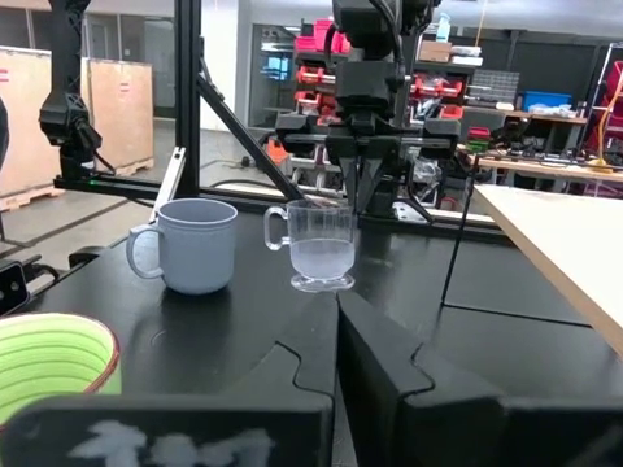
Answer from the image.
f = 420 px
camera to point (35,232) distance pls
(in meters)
2.85 meters.

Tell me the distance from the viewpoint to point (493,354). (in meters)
0.41 meters.

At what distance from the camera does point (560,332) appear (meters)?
0.46 meters.

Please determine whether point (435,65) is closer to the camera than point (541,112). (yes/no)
Yes.

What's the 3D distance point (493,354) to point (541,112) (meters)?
3.43 meters.

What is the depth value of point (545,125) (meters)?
3.46 meters.

